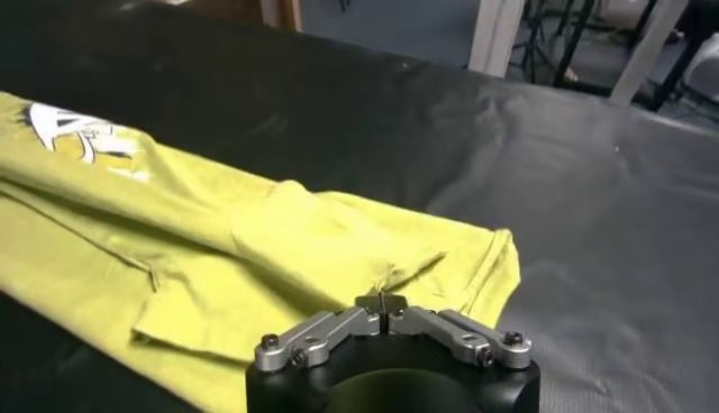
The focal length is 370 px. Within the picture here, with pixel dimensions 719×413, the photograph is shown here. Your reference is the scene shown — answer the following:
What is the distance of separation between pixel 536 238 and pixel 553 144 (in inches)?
5.93

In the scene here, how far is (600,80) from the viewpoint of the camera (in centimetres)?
223.8

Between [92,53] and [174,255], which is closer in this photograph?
[174,255]

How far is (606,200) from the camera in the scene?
1.155 ft

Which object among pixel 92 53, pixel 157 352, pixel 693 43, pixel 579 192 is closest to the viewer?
pixel 157 352

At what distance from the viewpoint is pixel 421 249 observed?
28.8 centimetres

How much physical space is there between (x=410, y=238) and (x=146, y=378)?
20.8cm

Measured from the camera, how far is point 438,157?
0.393 meters

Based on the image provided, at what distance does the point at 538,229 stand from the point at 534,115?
0.632ft

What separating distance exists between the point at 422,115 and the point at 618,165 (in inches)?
8.57

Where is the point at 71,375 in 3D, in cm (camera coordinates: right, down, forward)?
(-18.7, 10.5, 23.6)

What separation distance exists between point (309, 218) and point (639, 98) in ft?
7.984

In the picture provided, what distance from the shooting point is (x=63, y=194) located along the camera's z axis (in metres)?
0.305

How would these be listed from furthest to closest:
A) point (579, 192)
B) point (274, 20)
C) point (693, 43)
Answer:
1. point (693, 43)
2. point (274, 20)
3. point (579, 192)

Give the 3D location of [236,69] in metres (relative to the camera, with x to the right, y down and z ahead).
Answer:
(-0.177, -0.203, 0.520)

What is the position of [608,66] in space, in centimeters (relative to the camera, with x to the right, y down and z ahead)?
(159.8, -94.7, 237.3)

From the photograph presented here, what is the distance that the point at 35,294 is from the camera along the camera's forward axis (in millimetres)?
265

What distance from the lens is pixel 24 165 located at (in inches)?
12.28

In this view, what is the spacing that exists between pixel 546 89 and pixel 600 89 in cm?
193.2

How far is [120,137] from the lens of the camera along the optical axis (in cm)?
36.6

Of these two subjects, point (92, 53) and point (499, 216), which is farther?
point (92, 53)

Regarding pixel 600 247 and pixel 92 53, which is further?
pixel 92 53

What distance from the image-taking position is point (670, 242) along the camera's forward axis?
0.317m
